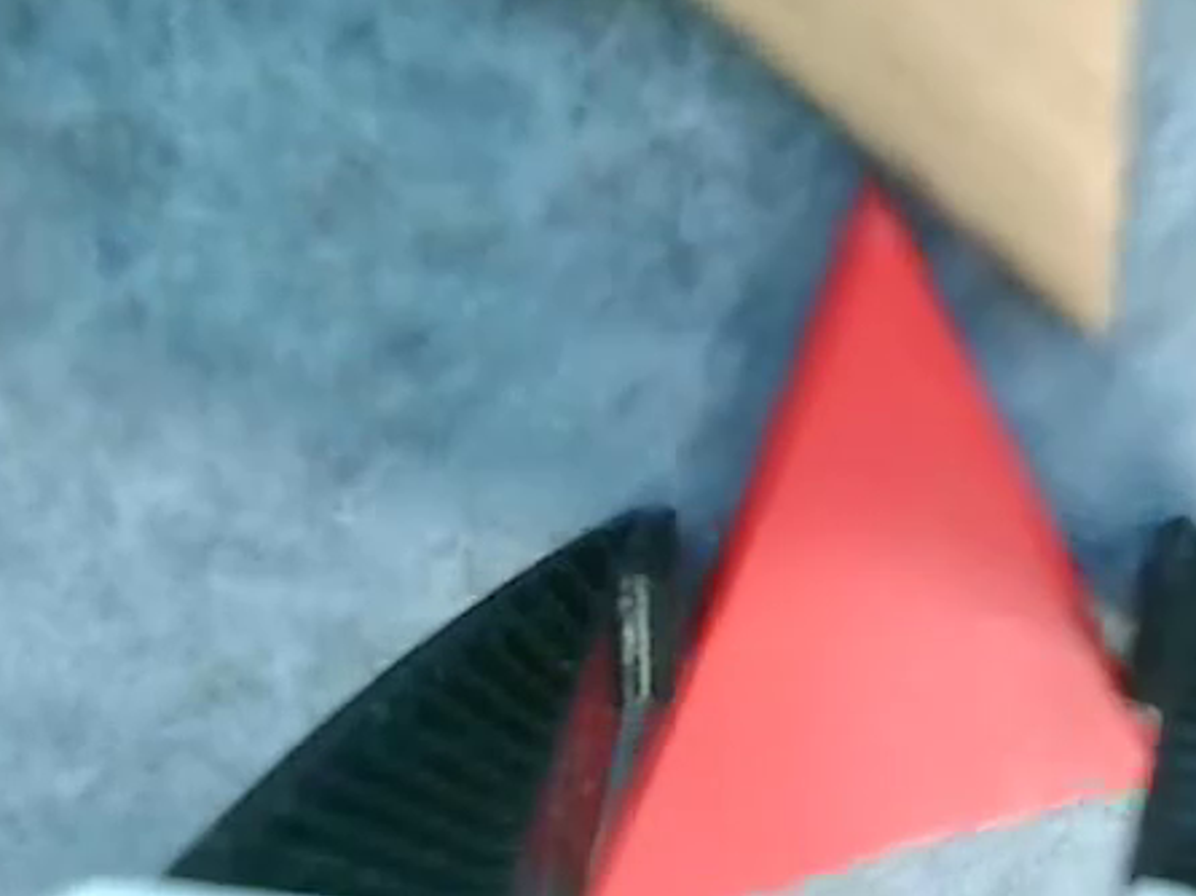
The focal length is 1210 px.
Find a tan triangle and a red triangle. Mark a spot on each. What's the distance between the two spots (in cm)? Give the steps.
Tan triangle: at (961, 41), depth ≈ 8.6 cm
Red triangle: at (899, 685), depth ≈ 11.6 cm
Offset across the image ≈ 5.5 cm
Depth offset = 11.6 − 8.6 = 3.0 cm
Straight-line distance = √(offset across the image² + depth offset²) = √(5.5² + 3.0²) = 6.3 cm
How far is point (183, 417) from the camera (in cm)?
11.6
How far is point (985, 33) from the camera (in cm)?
8.6
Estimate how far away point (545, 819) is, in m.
0.08
